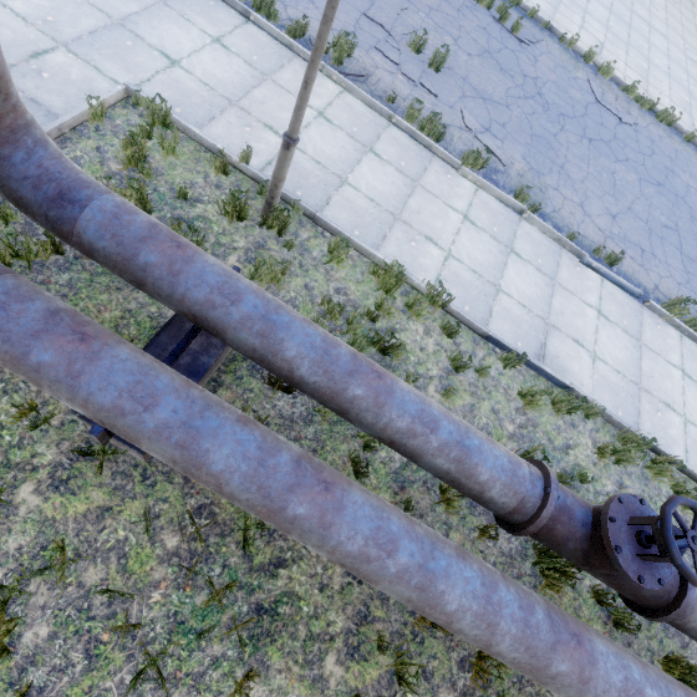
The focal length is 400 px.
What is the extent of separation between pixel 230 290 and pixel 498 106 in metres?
8.71

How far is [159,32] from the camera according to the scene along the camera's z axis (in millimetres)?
5809

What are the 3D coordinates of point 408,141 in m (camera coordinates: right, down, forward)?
(1.09, -3.77, 7.10)

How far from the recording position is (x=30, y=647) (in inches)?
117

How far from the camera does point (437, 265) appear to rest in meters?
6.14

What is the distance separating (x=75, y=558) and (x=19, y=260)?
2872 mm

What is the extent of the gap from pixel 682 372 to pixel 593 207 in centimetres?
381

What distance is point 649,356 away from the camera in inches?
287

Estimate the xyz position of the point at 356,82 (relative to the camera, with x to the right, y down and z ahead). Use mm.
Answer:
(145, -4939, 7196)

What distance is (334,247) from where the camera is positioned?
5221 millimetres

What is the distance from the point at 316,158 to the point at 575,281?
16.8 feet

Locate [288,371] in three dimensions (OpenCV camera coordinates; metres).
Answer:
(-0.51, 0.19, 3.35)

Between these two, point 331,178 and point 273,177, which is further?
point 331,178

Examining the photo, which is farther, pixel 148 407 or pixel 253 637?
pixel 253 637

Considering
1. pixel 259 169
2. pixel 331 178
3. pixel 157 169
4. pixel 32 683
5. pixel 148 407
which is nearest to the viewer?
pixel 148 407

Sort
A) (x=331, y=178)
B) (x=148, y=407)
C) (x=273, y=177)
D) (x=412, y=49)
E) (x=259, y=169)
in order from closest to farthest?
(x=148, y=407)
(x=273, y=177)
(x=259, y=169)
(x=331, y=178)
(x=412, y=49)

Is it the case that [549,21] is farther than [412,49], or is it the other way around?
[549,21]

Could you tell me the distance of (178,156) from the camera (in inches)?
197

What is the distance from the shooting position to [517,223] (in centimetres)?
737

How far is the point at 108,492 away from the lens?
3.49 m

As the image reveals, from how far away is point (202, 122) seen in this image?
5.45 meters

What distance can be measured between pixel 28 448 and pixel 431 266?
5262mm

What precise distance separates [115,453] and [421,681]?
355 cm
